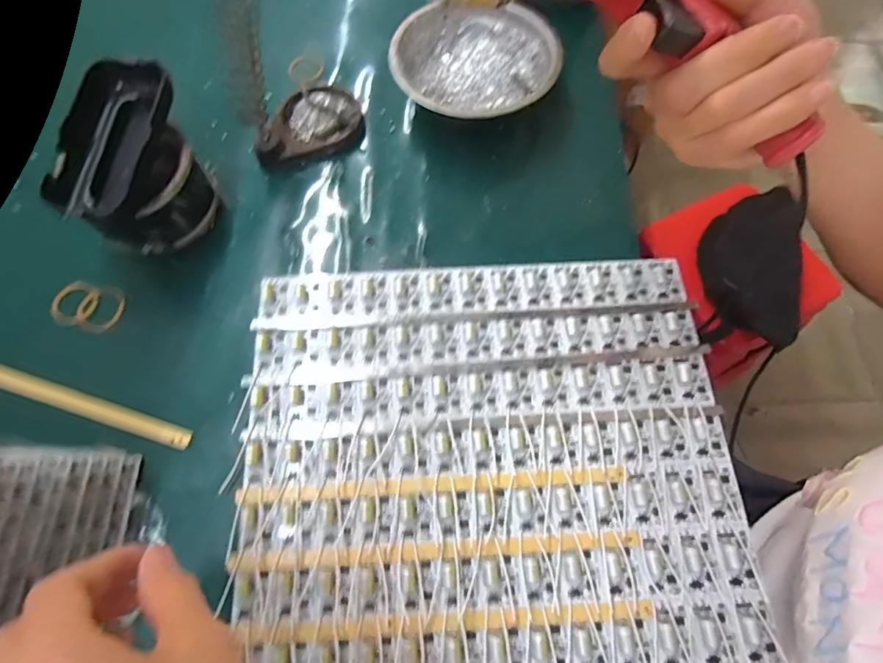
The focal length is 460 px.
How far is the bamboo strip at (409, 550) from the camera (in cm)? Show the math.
Edge pixels: (227, 565), (640, 537)
True size ~ 23.2 cm
Size in pixels = sqrt((640 - 227)**2 + (565 - 537)**2) = 414 px
Depth = focal length * true size / size in pixels = 460 * 23.2 / 414 = 25.8 cm
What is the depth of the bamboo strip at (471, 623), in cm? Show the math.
Edge pixels: (238, 636), (656, 610)
True size ~ 22.2 cm
Size in pixels = sqrt((656 - 238)**2 + (636 - 610)**2) = 419 px
Depth = focal length * true size / size in pixels = 460 * 22.2 / 419 = 24.4 cm
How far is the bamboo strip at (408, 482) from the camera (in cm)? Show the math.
Edge pixels: (235, 495), (629, 475)
True size ~ 23.1 cm
Size in pixels = sqrt((629 - 235)**2 + (495 - 475)**2) = 395 px
Depth = focal length * true size / size in pixels = 460 * 23.1 / 395 = 26.9 cm
